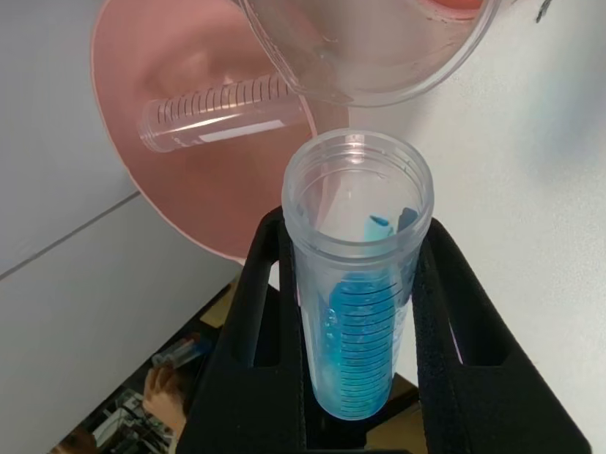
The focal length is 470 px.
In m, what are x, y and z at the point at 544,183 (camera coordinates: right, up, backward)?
(0.120, 0.022, -0.233)

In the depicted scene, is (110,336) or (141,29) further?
(110,336)

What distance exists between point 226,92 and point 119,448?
3.230m

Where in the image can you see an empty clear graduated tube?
(222, 115)

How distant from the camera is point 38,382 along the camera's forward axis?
50.1 cm

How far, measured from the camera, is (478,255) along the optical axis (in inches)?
10.92

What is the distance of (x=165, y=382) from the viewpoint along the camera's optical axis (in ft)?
2.850

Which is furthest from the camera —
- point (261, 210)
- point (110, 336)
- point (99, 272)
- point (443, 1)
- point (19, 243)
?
point (110, 336)

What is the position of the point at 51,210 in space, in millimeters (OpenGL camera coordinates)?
(-201, 13, -381)

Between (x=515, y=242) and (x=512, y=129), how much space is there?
0.216 feet

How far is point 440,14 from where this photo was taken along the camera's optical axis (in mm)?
211

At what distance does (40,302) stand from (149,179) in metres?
0.221

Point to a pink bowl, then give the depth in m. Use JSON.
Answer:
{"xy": [200, 183], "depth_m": 0.305}

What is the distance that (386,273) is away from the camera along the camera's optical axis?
0.350 ft

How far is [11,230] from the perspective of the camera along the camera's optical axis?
35.5 cm

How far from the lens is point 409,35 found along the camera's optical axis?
219 mm

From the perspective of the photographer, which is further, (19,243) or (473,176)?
(19,243)

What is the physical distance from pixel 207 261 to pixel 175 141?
0.470 meters

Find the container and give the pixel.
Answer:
(371, 39)

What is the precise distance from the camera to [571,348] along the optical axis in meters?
0.274
